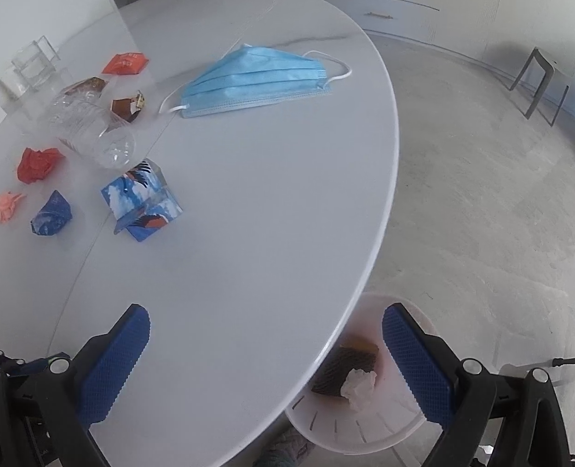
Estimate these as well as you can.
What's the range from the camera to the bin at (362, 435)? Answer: around 0.367 m
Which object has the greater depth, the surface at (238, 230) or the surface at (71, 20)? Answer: the surface at (71, 20)
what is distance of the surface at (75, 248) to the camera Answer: around 0.231 m
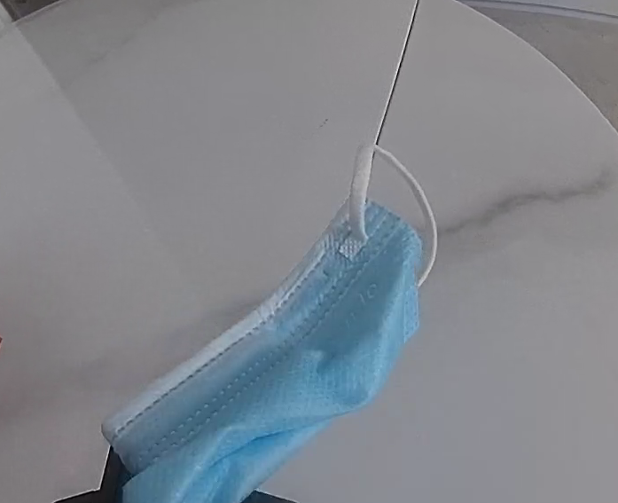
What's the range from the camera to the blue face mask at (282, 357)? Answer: around 0.108 m
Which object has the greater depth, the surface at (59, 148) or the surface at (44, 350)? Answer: the surface at (59, 148)
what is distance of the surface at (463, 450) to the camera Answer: around 0.236 m
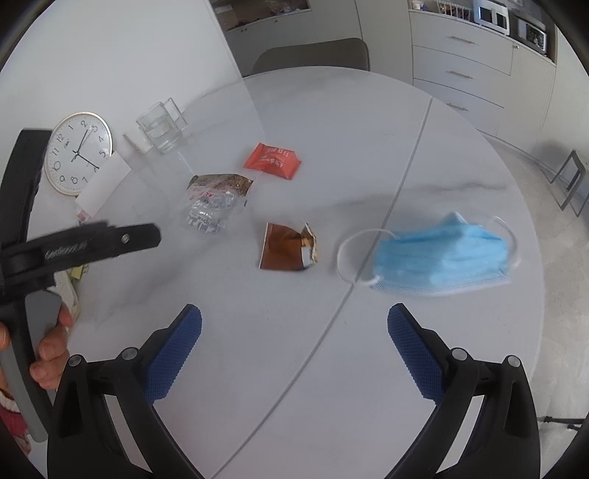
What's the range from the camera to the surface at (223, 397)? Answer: around 0.184 m
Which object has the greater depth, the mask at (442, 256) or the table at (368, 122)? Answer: the table
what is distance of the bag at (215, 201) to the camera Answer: around 0.306 m
